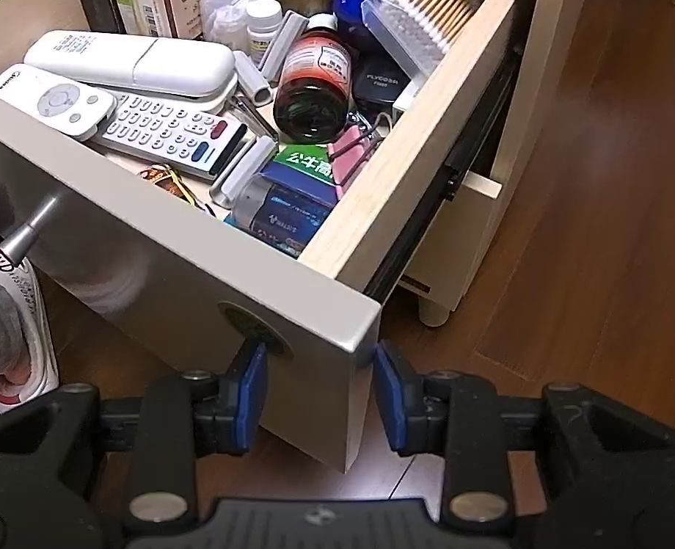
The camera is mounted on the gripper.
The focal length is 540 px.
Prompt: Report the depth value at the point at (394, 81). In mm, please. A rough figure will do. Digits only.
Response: 324

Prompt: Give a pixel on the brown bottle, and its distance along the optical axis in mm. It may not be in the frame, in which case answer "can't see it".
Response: (315, 89), 300 millimeters

